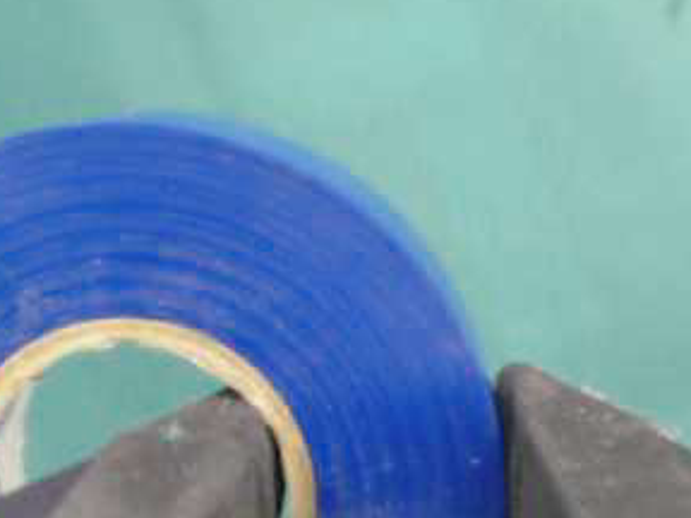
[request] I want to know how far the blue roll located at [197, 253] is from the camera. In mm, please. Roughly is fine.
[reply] 130 mm
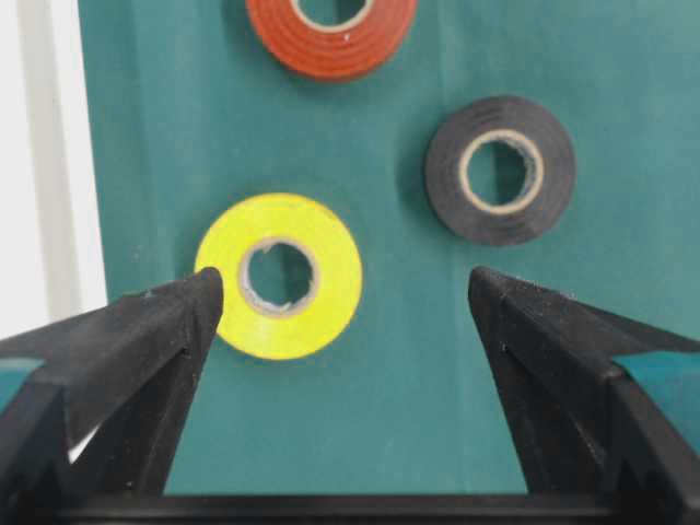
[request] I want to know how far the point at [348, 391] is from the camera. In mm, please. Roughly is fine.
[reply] 336 mm
